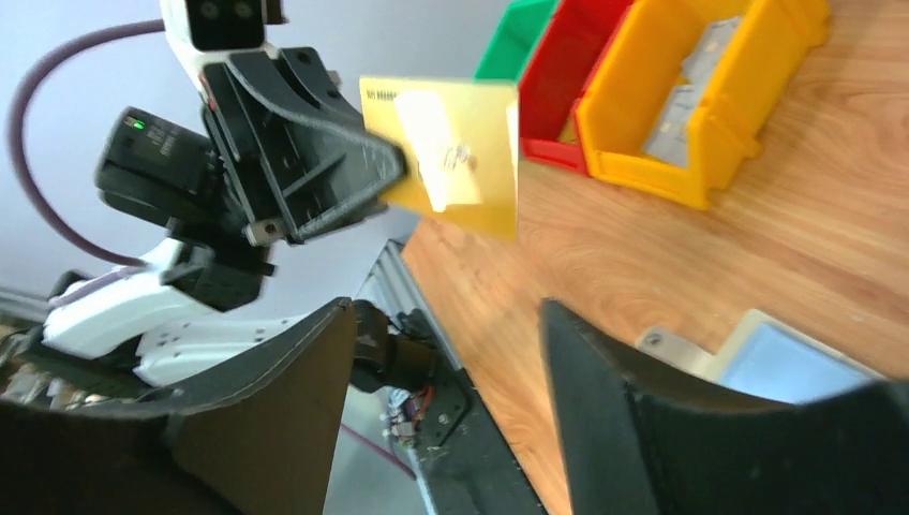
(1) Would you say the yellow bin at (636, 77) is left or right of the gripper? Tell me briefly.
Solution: It's right for the yellow bin at (636, 77).
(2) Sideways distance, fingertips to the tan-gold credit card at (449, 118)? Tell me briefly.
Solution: Maybe 6 millimetres to the right.
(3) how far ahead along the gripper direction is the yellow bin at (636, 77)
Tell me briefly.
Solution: That'd be 294 millimetres.
